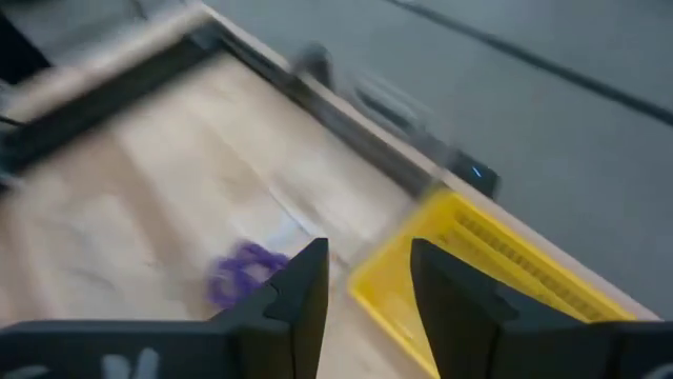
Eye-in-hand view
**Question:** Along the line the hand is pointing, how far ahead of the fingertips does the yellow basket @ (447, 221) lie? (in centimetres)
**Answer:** 16.2 cm along the approach axis.

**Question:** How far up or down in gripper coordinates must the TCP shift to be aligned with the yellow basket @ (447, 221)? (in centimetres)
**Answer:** The gripper should go 6.8 cm down.

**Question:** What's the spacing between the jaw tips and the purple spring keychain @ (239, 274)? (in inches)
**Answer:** roughly 8.3 in

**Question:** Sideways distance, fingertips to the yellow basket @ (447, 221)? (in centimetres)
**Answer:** Probably 8.0 cm to the right.

